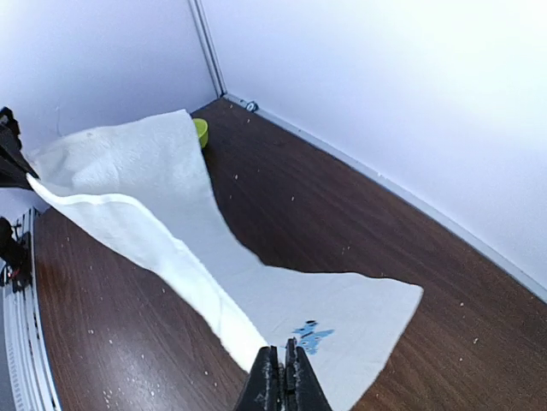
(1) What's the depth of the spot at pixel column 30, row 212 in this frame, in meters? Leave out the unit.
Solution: 0.669
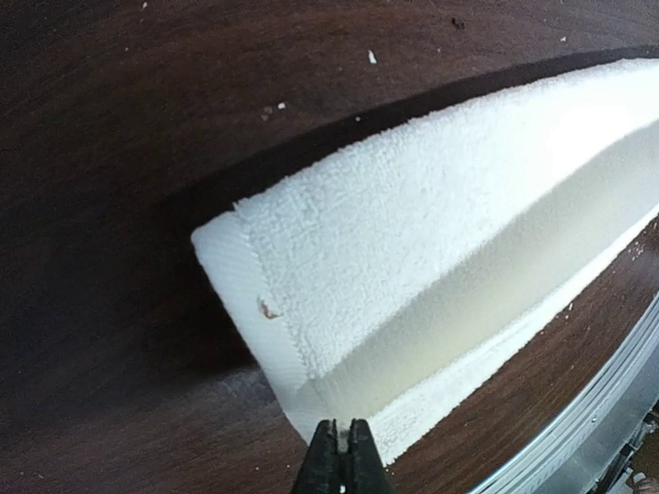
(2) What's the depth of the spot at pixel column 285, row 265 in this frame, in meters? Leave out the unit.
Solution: 0.102
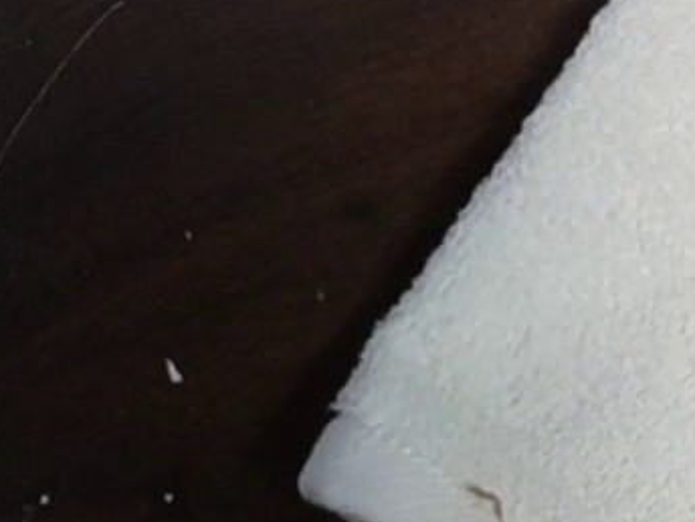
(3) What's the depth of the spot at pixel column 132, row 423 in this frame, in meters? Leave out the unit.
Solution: 0.112
